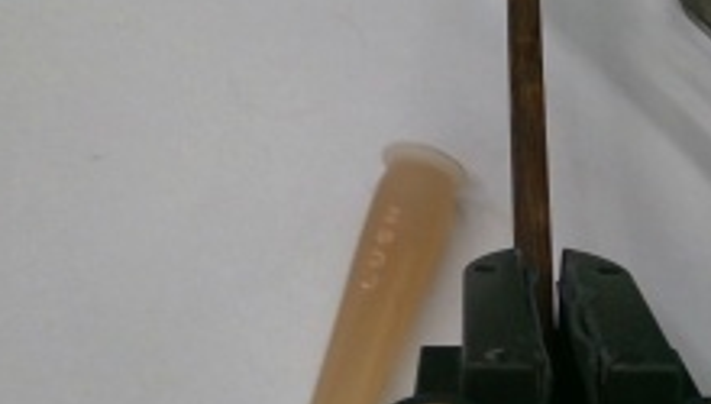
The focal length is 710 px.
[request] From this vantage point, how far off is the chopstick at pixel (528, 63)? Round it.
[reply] ~0.10 metres
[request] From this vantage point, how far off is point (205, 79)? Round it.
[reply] ~0.21 metres
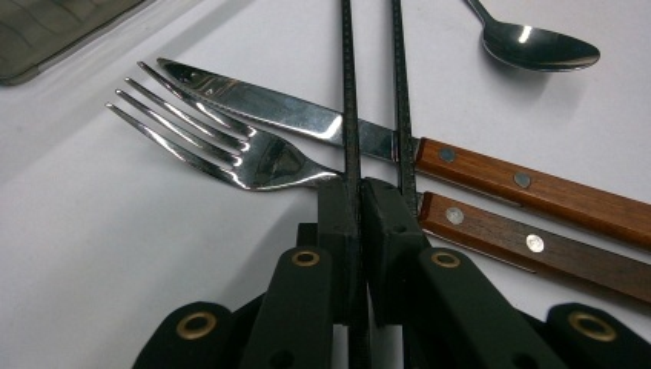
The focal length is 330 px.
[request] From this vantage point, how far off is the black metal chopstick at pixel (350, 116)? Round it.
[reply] ~0.13 metres
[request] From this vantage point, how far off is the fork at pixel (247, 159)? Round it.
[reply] ~0.12 metres
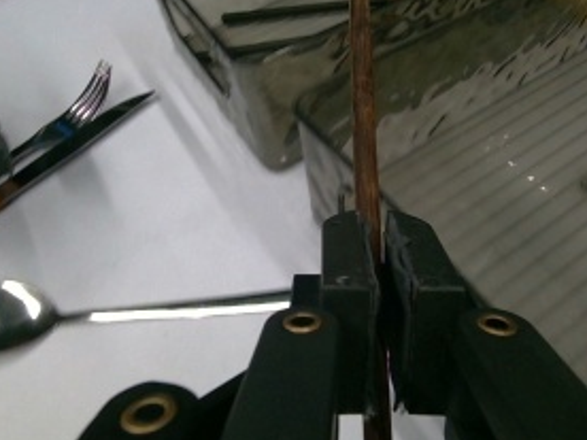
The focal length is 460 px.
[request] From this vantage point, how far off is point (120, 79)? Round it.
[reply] ~0.32 metres
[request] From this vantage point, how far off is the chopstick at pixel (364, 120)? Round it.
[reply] ~0.10 metres
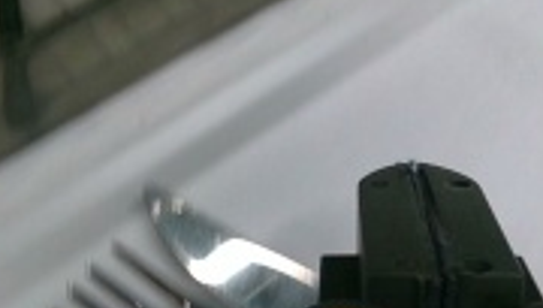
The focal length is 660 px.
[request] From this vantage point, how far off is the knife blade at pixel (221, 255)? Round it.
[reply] ~0.16 metres
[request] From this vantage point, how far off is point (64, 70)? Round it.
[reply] ~0.16 metres
